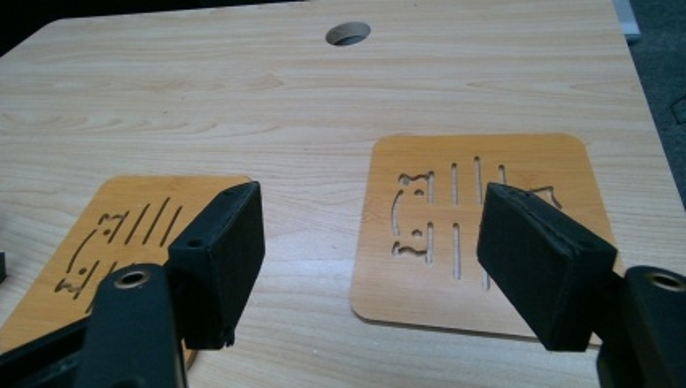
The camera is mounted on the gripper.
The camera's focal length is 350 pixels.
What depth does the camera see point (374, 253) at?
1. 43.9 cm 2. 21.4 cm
2

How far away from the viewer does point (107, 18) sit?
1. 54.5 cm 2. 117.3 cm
1

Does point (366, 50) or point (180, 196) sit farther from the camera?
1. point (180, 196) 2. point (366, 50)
2

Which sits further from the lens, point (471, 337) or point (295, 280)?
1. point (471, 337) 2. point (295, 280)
2

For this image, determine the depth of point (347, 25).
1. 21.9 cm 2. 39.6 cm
2

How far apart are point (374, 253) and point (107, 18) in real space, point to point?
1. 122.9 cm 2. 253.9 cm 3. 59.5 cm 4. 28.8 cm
3

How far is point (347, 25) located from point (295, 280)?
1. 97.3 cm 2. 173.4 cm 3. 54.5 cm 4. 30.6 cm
4

